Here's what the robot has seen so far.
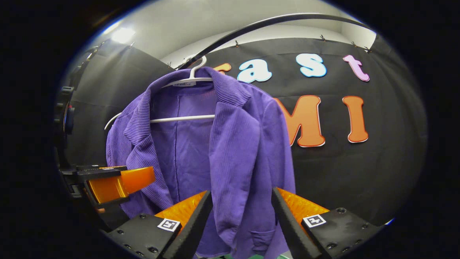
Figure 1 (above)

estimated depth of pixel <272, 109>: 27 cm
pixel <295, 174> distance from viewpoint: 60 cm
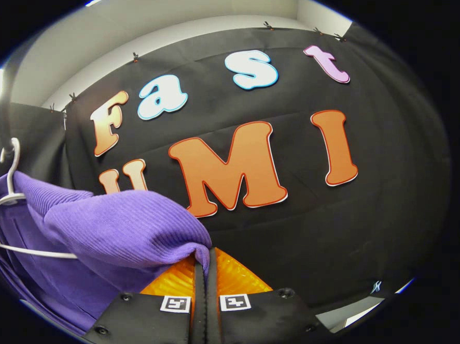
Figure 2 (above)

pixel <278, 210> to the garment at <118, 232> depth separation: 47 cm
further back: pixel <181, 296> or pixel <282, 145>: Pixel <282, 145>
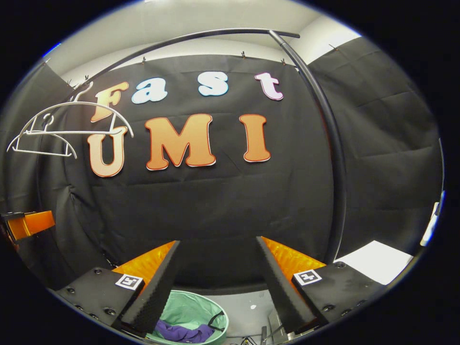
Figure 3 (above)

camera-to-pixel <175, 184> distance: 77 cm
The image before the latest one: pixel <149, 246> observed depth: 9 cm
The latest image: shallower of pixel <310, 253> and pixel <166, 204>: Pixel <166, 204>
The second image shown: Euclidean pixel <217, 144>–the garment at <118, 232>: 50 cm
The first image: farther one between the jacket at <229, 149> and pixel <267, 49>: Pixel <267, 49>
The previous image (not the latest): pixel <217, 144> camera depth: 57 cm
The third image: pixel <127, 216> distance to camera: 71 cm
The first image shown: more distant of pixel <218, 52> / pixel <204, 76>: Pixel <218, 52>
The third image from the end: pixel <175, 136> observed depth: 27 cm
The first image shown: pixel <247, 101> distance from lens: 26 cm
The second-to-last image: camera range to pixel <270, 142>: 55 cm
